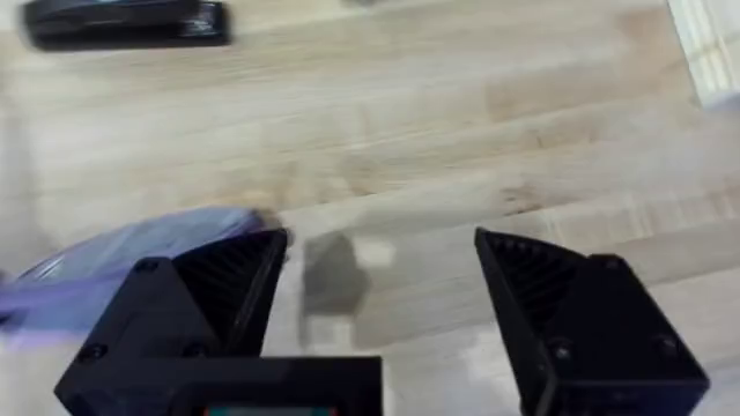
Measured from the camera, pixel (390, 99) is 414 mm away.
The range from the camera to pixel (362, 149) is 405 mm.
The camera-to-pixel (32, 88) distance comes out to 398 mm.
